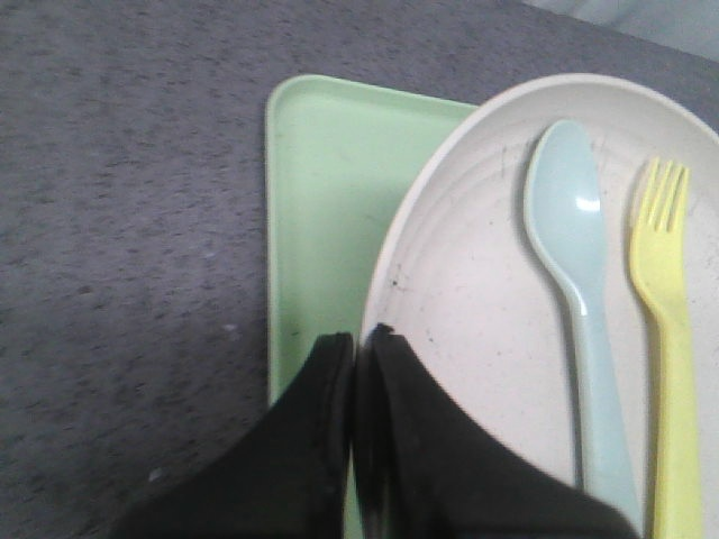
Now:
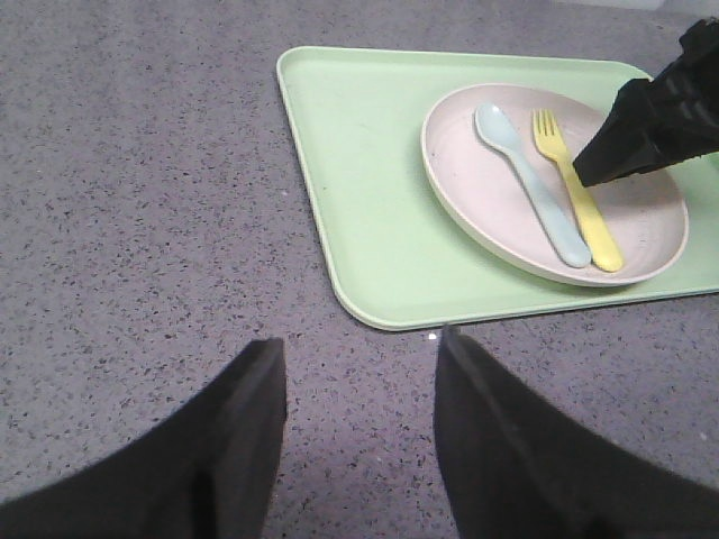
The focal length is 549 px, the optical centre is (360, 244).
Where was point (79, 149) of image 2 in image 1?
out of view
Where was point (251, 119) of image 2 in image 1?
[212, 188]
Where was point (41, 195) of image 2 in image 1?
out of view
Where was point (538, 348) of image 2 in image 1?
out of view
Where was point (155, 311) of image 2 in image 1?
out of view
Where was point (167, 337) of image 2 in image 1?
out of view
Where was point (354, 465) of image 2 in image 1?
out of view
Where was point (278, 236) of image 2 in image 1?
[206, 424]
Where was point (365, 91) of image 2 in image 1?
[385, 160]
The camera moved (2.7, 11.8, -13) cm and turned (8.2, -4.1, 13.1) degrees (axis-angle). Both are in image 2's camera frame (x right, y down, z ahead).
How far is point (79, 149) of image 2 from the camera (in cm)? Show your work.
In image 1: out of view, so can't triangulate
Depth by eye ≈ 35.2 cm
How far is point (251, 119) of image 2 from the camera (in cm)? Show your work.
In image 1: (212, 188)
Lens distortion: small
With the camera's turn undone = (212, 188) rotated by (-8.2, 4.1, -13.1) degrees = (253, 296)
Parallax in y = 296 - 119 = 177 px
Pixels from centre = 296 - 244 = 52 px
Depth = (focal length · move down - pixels from centre · move ahead) / parallax = (549 · 11.8 - 52 · (-13)) / 177 = (6478.2 - (-676)) / 177 = 7154.2 / 177 = 40.4 cm
